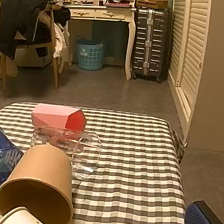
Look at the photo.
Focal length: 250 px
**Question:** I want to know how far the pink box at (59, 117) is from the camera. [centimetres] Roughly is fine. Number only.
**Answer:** 42

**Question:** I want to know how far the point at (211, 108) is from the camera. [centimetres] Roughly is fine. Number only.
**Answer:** 125

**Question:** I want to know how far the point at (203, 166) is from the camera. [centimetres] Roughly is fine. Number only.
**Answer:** 122

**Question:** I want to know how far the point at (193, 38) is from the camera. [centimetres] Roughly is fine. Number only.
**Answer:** 165

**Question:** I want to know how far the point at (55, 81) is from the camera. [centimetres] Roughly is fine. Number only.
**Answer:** 200

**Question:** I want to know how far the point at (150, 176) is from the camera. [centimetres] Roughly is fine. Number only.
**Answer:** 37

